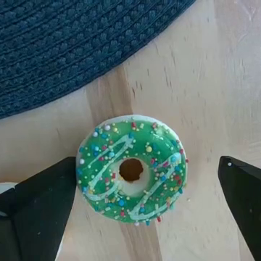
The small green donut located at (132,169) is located 1 centimeter from the end effector's fingertips.
